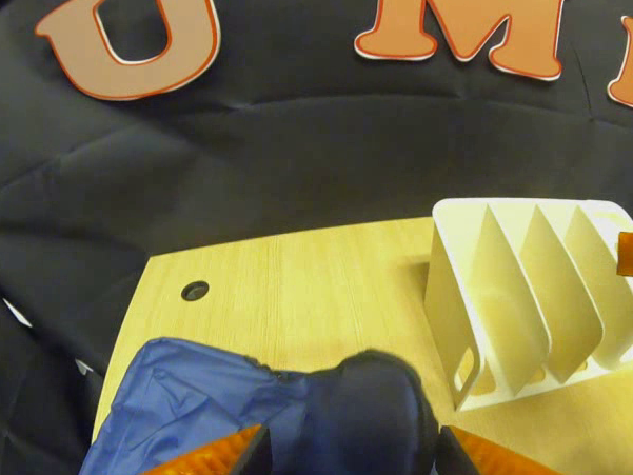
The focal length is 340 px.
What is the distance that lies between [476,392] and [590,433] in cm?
20.1

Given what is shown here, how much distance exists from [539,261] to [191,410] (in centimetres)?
53.3

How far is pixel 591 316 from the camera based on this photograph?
1.003ft

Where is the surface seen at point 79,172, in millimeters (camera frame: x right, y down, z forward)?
(-448, -166, 518)

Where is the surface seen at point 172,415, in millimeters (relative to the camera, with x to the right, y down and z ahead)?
(-167, 212, 299)

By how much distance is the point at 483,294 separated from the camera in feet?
1.615

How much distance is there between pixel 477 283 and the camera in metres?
0.517

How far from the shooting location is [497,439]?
1.007 ft

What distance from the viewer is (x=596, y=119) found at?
50.2 centimetres

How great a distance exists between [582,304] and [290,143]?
20.84 inches

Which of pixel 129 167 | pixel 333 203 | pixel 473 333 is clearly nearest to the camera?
pixel 473 333

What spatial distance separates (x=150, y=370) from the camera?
34.2cm

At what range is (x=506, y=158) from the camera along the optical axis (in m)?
0.603

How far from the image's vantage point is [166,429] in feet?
0.931

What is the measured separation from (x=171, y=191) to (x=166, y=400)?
0.448 meters

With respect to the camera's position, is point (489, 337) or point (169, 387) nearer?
point (169, 387)

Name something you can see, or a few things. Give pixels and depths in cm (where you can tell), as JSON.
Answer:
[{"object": "white bookshelf", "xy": [535, 294]}, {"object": "wooden table", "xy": [304, 294], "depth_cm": 58.7}]

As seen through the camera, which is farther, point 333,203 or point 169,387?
point 333,203
